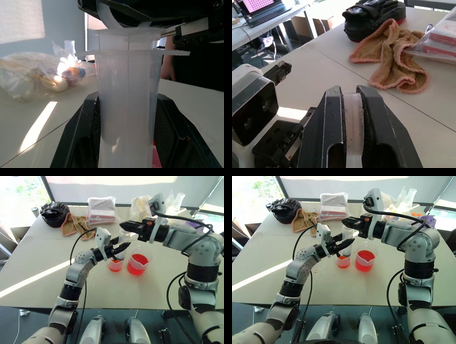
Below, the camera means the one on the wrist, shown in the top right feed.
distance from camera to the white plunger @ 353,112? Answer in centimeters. 7.7 cm
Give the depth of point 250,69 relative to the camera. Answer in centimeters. 12.7 cm
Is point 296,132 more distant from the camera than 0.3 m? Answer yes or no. No
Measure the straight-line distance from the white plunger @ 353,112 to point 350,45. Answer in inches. 21.2 in
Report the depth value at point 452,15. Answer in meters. 0.444 m
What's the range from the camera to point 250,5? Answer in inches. 55.0 in
